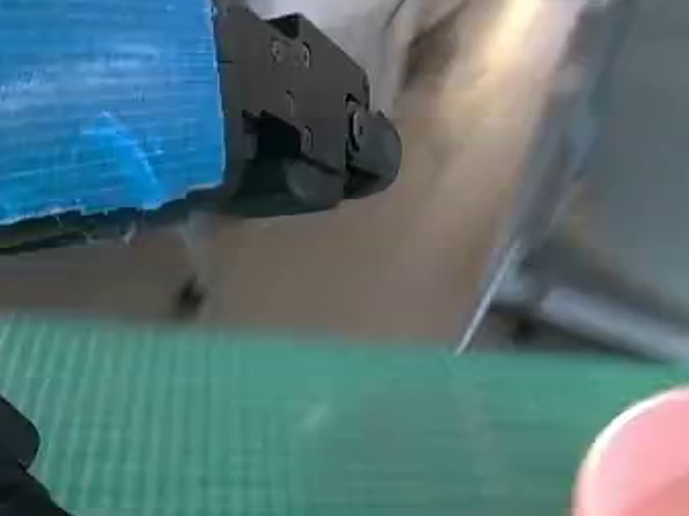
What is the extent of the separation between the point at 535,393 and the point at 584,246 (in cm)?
61.7

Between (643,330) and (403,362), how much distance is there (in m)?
0.72

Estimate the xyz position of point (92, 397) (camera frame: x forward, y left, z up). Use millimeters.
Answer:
(385, 126, -70)

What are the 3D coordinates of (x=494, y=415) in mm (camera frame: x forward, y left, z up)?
(431, -78, -84)

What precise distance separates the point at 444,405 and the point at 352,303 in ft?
3.35

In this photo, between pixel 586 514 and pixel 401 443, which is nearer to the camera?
pixel 586 514

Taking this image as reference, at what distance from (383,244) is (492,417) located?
1.20 metres

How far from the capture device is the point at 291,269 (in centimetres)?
150.3

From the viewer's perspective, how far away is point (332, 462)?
1.250ft

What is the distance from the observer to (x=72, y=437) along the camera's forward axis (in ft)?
1.19

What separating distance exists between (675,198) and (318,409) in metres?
0.68

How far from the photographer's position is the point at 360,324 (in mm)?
1402

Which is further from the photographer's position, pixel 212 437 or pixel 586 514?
pixel 212 437

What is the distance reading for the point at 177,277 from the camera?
1417mm

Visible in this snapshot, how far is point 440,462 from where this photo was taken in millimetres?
395

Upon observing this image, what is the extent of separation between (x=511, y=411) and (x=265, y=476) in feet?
0.47

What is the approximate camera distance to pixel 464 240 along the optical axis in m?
1.68

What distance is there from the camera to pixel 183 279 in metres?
1.41

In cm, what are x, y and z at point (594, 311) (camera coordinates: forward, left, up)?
(108.6, -31.9, -7.2)

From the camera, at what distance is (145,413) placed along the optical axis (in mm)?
383
